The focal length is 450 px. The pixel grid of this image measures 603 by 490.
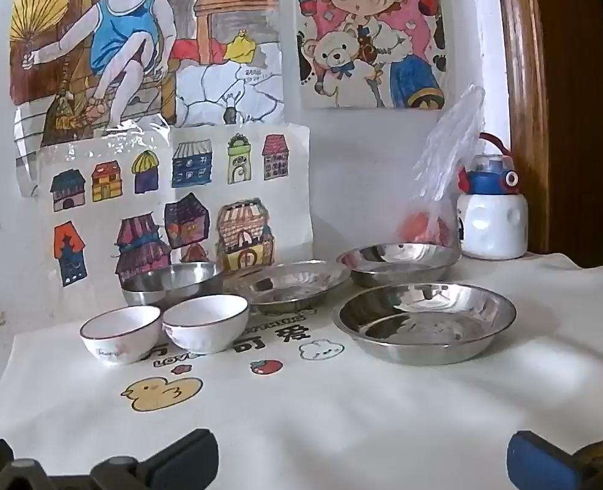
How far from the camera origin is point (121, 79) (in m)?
0.54

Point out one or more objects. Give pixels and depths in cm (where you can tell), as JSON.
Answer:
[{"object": "white bottle", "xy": [493, 219], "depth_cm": 62.0}, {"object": "yellow duck", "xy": [161, 392], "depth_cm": 35.2}, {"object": "back plate", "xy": [397, 262]}, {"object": "clear plastic bag", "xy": [443, 170]}, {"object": "white cloth", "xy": [358, 438], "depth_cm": 26.4}]

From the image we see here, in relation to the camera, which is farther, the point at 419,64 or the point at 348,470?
the point at 419,64

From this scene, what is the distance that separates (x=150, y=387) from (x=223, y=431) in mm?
110

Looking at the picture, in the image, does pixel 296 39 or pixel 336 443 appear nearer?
pixel 336 443

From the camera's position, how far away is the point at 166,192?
22.90 inches

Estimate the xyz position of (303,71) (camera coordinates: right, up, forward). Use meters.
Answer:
(-0.003, 0.254, 0.624)

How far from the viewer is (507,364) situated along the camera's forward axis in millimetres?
328

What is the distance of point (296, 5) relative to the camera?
0.60 metres

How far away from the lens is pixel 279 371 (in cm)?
37.1

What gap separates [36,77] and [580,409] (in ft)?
2.22

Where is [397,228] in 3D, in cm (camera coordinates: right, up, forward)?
(15.4, 2.8, 71.9)

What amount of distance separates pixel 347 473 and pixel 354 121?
0.54 metres

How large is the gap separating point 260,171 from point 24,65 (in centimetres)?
37.3

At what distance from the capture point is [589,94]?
650 millimetres

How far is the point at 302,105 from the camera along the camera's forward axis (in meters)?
0.63

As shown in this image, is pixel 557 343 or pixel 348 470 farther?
pixel 557 343

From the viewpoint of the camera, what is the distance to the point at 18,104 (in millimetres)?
486
